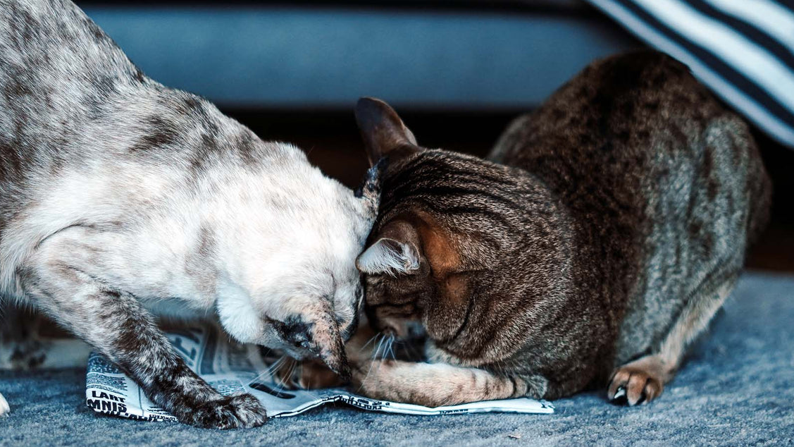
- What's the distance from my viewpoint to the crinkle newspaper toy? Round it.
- Roughly 0.82 m
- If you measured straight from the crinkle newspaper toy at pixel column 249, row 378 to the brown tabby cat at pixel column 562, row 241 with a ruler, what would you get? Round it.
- Roughly 0.22 m
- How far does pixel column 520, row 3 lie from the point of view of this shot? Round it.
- Roughly 1.10 m
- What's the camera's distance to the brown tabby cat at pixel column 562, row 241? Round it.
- Roughly 0.81 m
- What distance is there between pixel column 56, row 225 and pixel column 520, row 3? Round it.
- Roughly 0.52 m
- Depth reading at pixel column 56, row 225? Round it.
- Roughly 0.77 m
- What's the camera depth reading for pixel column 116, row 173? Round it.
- Roughly 0.78 m
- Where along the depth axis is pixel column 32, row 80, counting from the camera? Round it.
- Roughly 0.79 m
